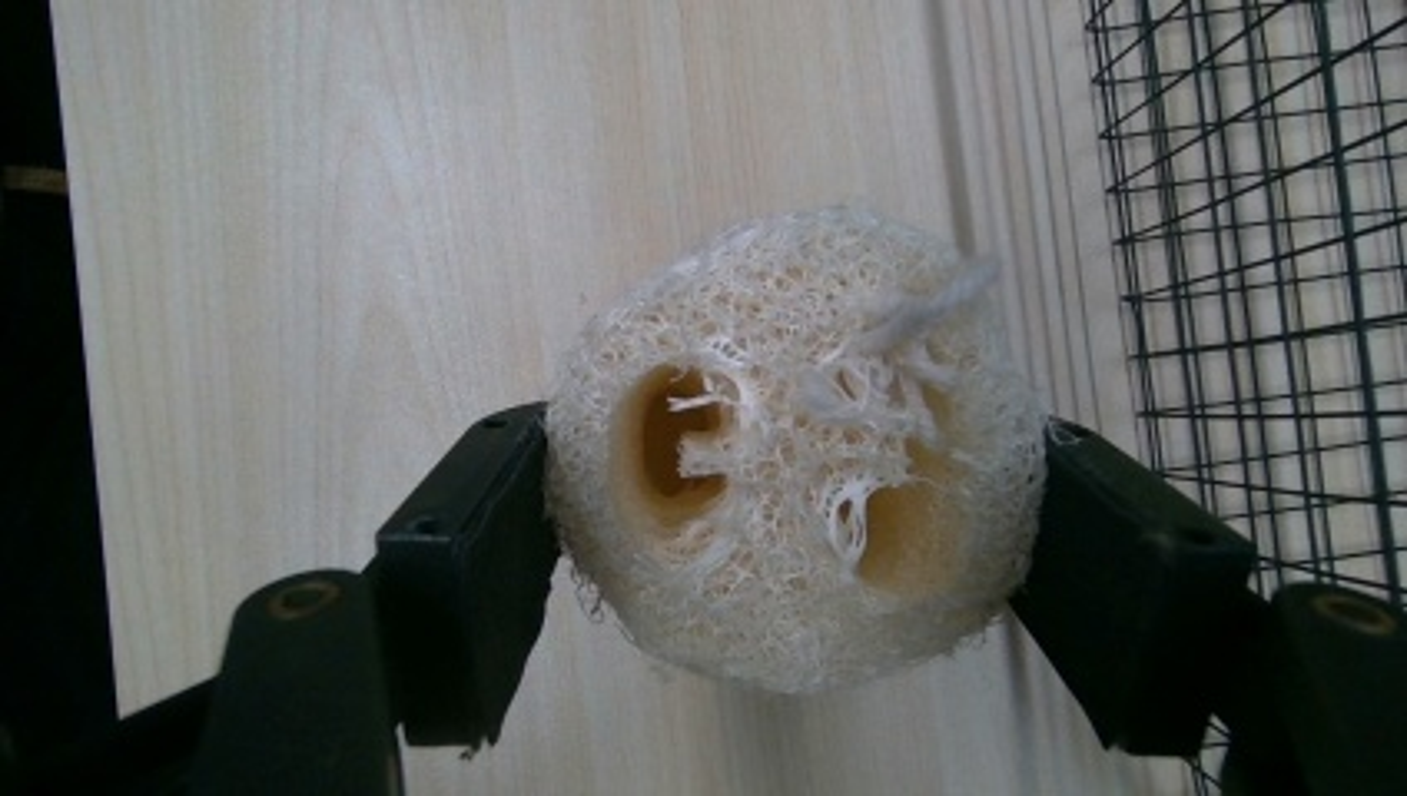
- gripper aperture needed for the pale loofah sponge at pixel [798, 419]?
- ~5.4 cm.
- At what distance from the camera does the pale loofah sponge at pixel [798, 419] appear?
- ~7.4 cm.
